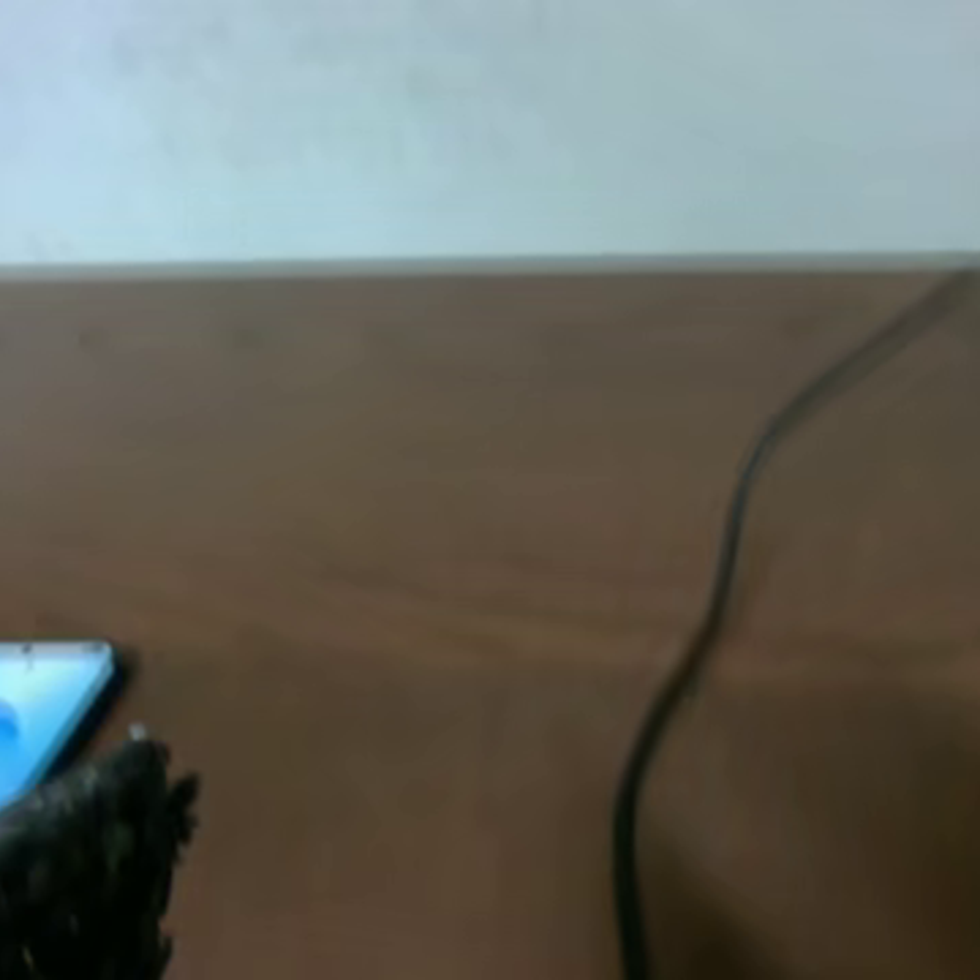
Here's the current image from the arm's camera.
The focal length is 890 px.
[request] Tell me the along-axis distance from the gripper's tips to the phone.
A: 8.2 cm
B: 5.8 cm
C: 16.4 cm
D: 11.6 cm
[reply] C
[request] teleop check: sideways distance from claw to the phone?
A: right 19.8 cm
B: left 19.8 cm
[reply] B
